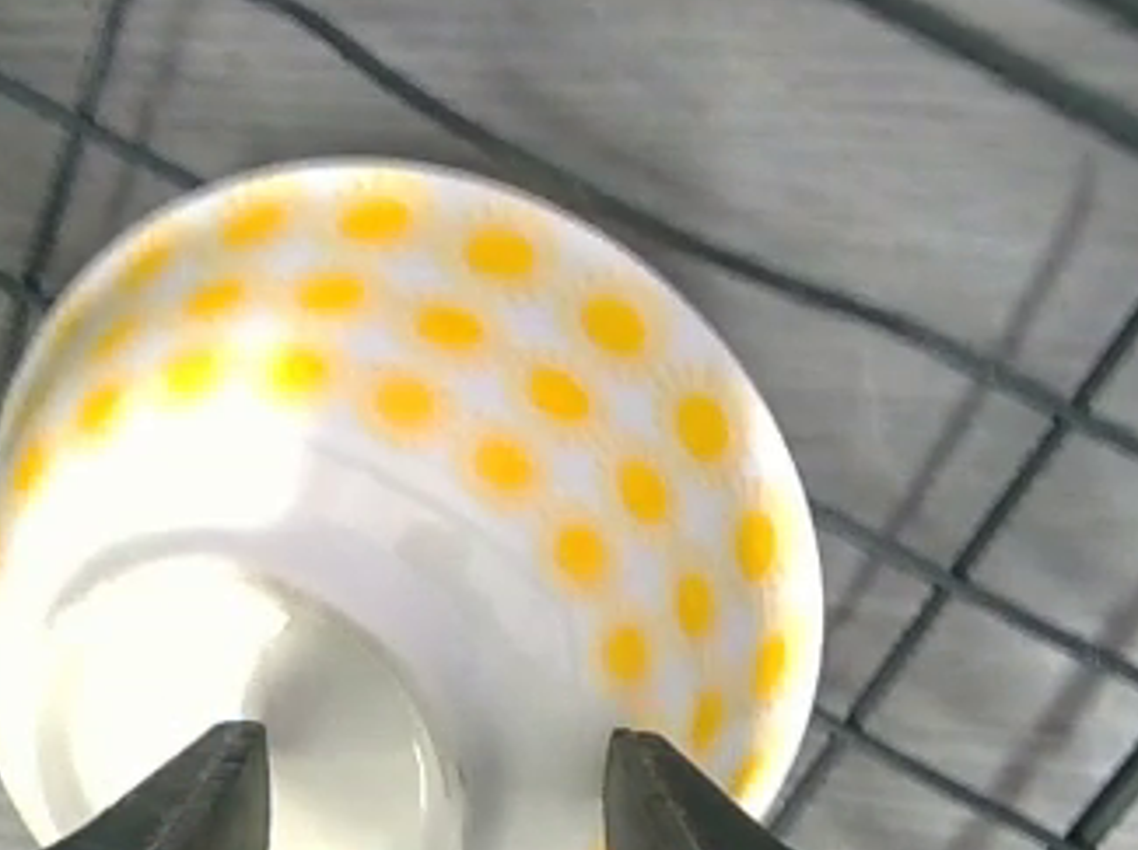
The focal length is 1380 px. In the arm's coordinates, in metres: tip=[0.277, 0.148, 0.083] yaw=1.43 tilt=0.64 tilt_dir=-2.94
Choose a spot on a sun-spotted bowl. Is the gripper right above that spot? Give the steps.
Sun-spotted bowl: at (383, 473)
Spot straight below the gripper: (427, 751)
Error right in the image ~ -0.004 m
Error up in the image ~ 0.031 m
Image right, in the arm's axes = (cos(yaw), sin(yaw)) = (cos(1.43), sin(1.43)) = (0.140, 0.990)
Image up, in the arm's axes = (-sin(yaw), cos(yaw)) = (-0.990, 0.140)
Move = error right * image right + error up * image up = -0.004 * (0.140, 0.990) + 0.031 * (-0.990, 0.140) = (-0.031, 0.000) m
Target = tip + move = (0.277, 0.148) + (-0.031, 0.000) = (0.246, 0.148) m
Distance to move = sqrt((-0.031)**2 + 0.000**2) = 0.031 m
Lined up (within 0.02 m)? 0.031 >= 0.02, so no
